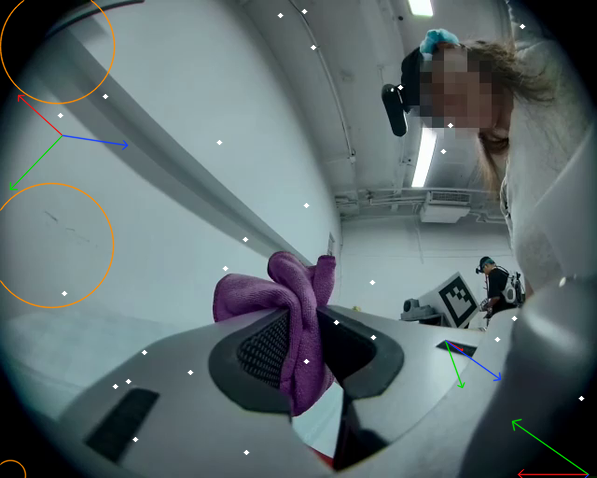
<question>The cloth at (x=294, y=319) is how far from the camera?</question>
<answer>0.10 m</answer>
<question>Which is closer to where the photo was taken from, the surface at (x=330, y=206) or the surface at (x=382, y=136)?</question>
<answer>The surface at (x=382, y=136)</answer>
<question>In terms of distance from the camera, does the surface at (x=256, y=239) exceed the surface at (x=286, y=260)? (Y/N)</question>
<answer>Y</answer>
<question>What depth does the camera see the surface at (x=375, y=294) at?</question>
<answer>2.32 m</answer>
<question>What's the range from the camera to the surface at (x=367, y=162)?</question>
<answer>2.04 m</answer>
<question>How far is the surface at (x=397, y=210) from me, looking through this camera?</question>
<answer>2.75 m</answer>
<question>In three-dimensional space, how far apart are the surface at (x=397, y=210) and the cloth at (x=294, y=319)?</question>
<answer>3.53 m</answer>
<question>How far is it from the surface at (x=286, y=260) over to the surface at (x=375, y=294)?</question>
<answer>2.82 m</answer>
